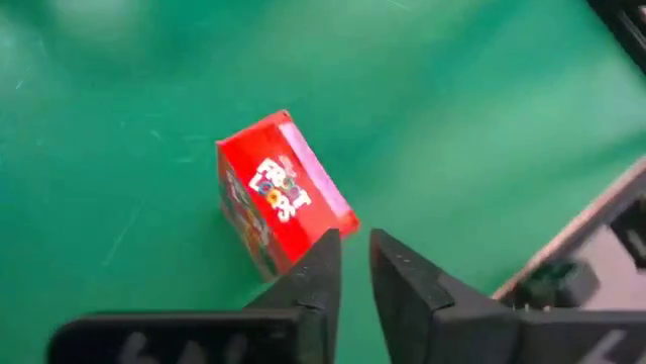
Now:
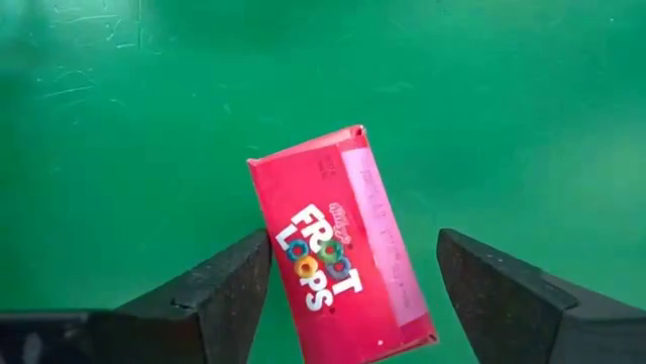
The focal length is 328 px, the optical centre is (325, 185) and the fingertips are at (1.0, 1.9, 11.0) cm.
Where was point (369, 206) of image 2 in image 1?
[304, 156]
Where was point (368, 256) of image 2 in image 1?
[310, 182]
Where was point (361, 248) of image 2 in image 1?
[305, 179]
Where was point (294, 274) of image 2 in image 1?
[266, 203]
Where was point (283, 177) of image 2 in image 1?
[243, 147]
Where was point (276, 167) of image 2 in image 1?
[236, 142]
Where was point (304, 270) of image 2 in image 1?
[273, 199]
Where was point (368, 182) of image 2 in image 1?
[299, 142]
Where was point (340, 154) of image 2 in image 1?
[278, 127]
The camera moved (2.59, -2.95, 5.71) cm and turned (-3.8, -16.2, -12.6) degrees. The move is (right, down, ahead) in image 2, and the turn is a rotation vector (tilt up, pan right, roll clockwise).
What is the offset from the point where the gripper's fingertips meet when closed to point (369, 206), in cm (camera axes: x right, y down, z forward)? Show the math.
In image 1: (304, 156)
Lens distortion: small
Without the rotation = (304, 156) rotated by (3.8, 16.2, 12.6) degrees = (407, 139)
Shift in y = 139 - 206 = -67 px
Pixels from centre = 139 - 185 = -46 px
Depth = (focal length * move down - pixels from centre * move ahead) / shift = (328 * (-2.95) - (-46) * 5.71) / (-67) = (-967.6 - (-262.66)) / (-67) = -704.94 / (-67) = 10.5 cm
Right of the camera = (x - centre x) * depth / focal length = (369 - 325) * 10.5 / 328 = 1.4 cm
Down from the camera = (y - centre y) * depth / focal length = (206 - 185) * 10.5 / 328 = 0.7 cm
Offset = (right, down, depth) - fingertips = (1.4, 0.7, 10.5) - (1.0, 1.9, 11.0) = (0.4, -1.2, -0.5) cm
Would the fingertips close on that exact spot? maybe
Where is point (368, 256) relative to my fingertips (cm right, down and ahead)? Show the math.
In image 1: (310, 182)
Lens distortion: small
Without the rotation = (310, 182) rotated by (3.8, 16.2, 12.6) degrees = (407, 167)
Shift in y = 167 - 256 = -89 px
Pixels from centre = 167 - 185 = -18 px
Depth = (focal length * move down - pixels from centre * move ahead) / shift = (328 * (-2.95) - (-18) * 5.71) / (-89) = (-967.6 - (-102.78)) / (-89) = -864.82 / (-89) = 9.7 cm
Right of the camera = (x - centre x) * depth / focal length = (368 - 325) * 9.7 / 328 = 1.3 cm
Down from the camera = (y - centre y) * depth / focal length = (256 - 185) * 9.7 / 328 = 2.1 cm
Offset = (right, down, depth) - fingertips = (1.3, 2.1, 9.7) - (1.0, 1.9, 11.0) = (0.3, 0.2, -1.3) cm
Would the fingertips close on that exact spot? yes
